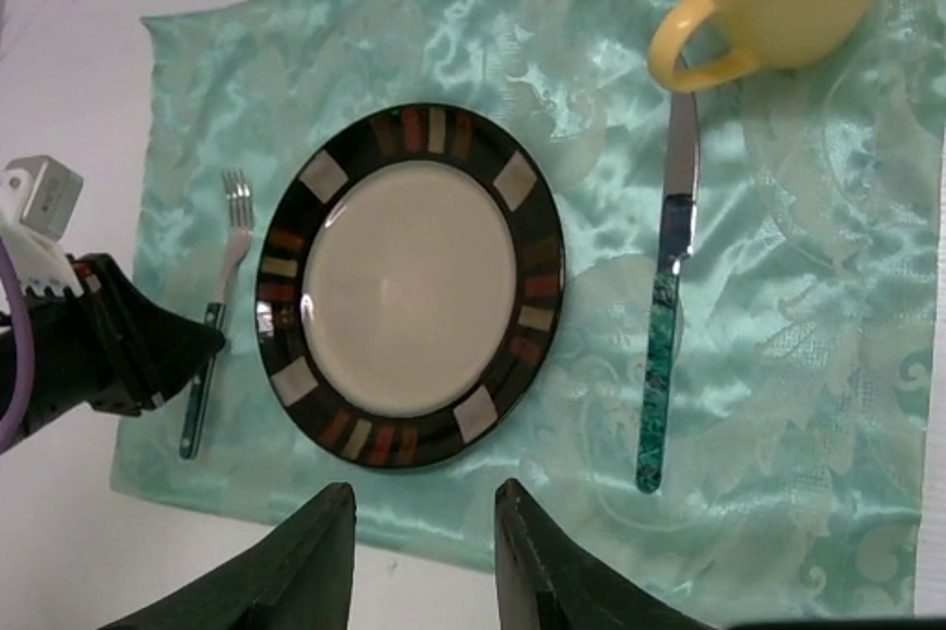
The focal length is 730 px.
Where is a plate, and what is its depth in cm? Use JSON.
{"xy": [411, 278], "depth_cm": 45.7}
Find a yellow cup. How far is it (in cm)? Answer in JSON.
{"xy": [784, 6], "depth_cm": 29.1}
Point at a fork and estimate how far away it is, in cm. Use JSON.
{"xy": [237, 191], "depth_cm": 54.1}
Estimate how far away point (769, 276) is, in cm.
35.9
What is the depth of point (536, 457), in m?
0.419
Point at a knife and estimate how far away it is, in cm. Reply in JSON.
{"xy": [680, 176], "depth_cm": 38.2}
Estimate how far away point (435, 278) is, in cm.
44.8
